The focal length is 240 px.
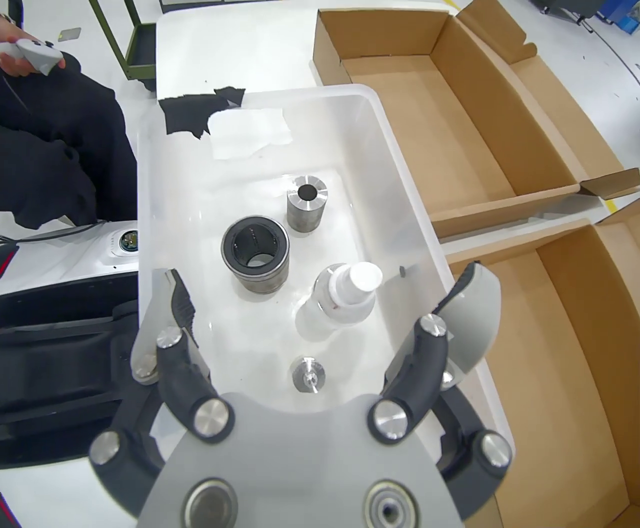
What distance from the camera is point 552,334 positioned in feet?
0.791

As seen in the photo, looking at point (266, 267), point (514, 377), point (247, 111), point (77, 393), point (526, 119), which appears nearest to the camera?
point (266, 267)

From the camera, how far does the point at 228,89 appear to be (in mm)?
184

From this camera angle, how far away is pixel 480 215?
0.220 meters

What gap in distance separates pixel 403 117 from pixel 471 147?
0.104 meters

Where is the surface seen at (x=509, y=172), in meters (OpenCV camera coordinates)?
(0.262, -0.108, 0.299)

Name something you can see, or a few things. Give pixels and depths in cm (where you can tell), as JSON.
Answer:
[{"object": "black-rimmed cylindrical bearing", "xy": [255, 260]}, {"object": "small white plastic bottle", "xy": [345, 297], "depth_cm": 11.9}, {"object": "steel bushing", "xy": [305, 204], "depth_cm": 21.7}, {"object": "clear plastic bin", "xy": [394, 150]}]

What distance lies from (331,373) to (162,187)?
0.215m

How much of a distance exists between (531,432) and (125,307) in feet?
2.354

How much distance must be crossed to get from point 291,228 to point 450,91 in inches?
13.30

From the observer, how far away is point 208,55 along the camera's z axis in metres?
0.343

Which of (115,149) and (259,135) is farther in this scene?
(115,149)

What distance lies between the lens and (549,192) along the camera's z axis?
0.222 meters

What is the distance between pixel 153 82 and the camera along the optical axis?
1041 mm

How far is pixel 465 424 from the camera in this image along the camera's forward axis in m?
0.072

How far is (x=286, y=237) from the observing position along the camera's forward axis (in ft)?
0.606

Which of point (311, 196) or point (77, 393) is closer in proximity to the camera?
point (311, 196)

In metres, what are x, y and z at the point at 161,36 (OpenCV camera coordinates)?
(-0.240, -0.348, 0.352)
